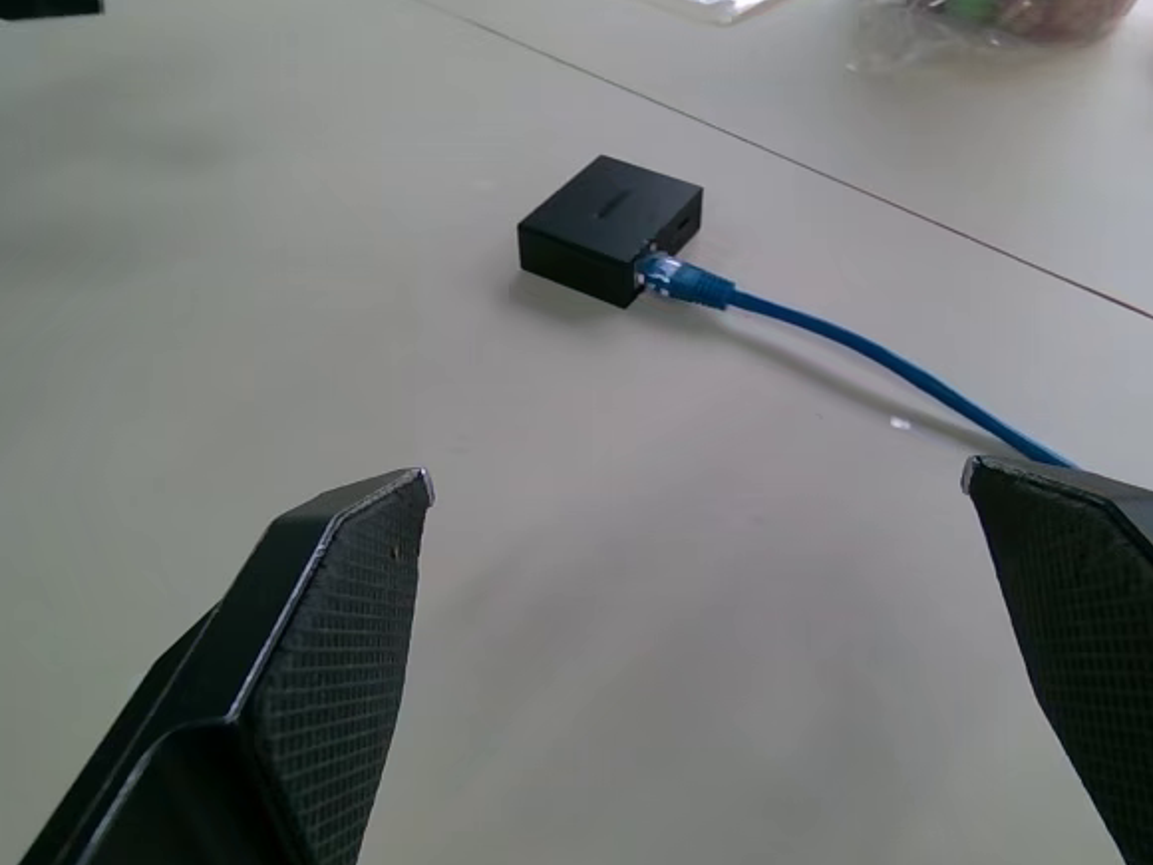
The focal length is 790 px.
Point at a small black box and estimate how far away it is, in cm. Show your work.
Pixel: (621, 211)
Edge pixels: (545, 203), (675, 253)
Size in pixels = sqrt((675 - 545)^2 + (253 - 203)^2) = 139 px
True size ≈ 4.7 cm
Distance from the camera = focal length * true size / size in pixels = 790 * 4.7 / 139 = 26.7 cm
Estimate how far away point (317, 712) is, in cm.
6.7
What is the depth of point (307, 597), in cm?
6.7
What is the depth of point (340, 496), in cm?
8.6
